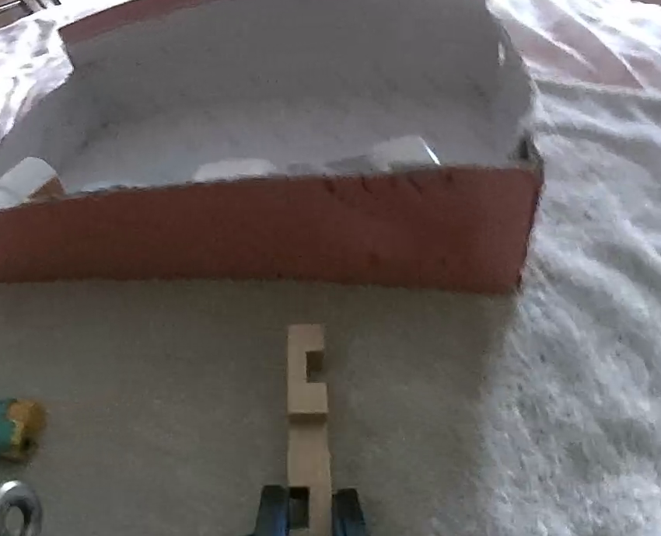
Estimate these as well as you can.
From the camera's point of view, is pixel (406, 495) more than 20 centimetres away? No.
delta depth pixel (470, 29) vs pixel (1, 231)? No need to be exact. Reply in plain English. Depth difference is 6 centimetres.
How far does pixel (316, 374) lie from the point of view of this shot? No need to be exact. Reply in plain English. Depth: 15 centimetres.
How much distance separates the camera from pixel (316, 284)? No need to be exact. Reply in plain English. It's about 18 centimetres away.
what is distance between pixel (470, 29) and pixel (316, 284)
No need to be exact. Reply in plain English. They're about 18 centimetres apart.
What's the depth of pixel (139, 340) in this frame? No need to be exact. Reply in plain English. Maybe 17 centimetres.
